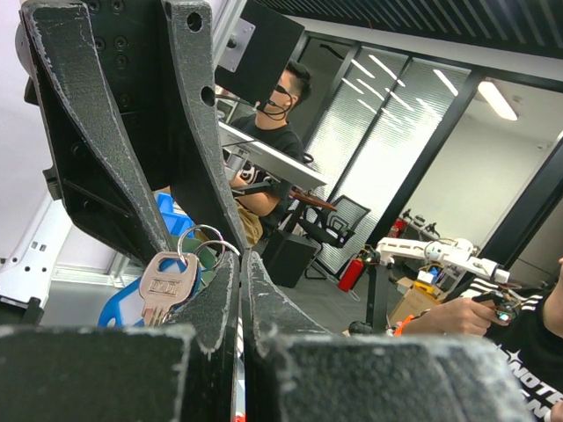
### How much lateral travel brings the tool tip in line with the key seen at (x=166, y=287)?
30 mm to the left

